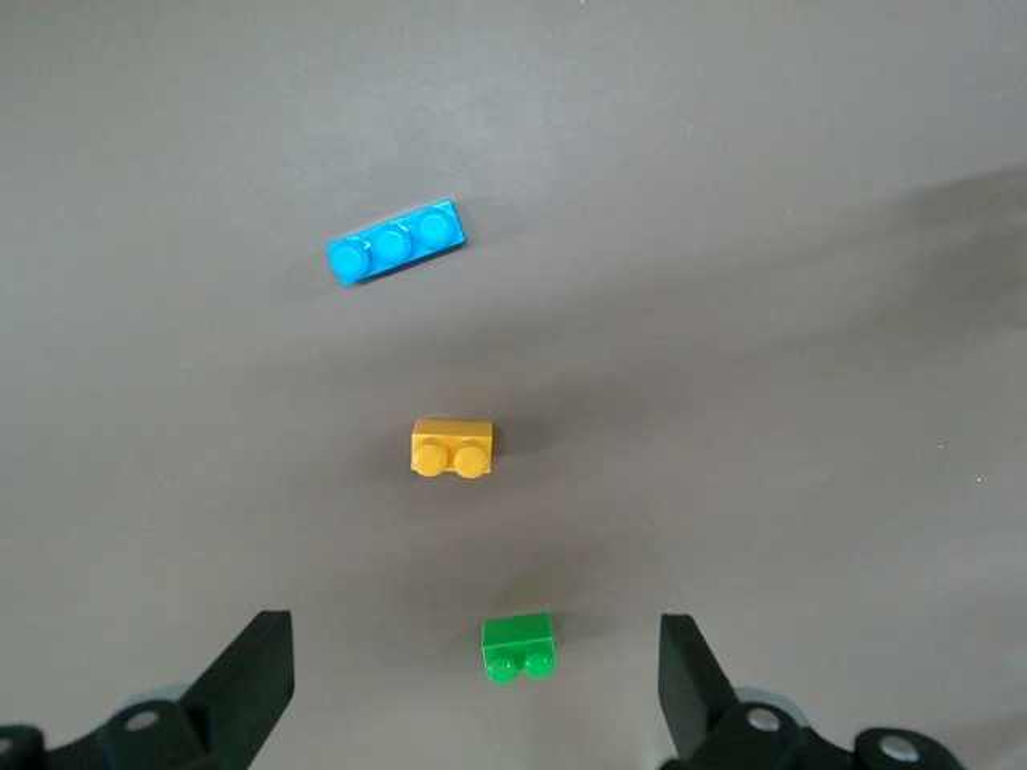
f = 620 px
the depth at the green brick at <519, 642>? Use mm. Around 539 millimeters
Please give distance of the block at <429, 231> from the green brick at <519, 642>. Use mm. Around 352 millimeters
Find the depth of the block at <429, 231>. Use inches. Around 17 inches
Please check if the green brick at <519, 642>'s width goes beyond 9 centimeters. No
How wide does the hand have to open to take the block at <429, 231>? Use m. Around 0.03 meters
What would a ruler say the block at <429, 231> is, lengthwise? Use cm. Around 9 centimeters
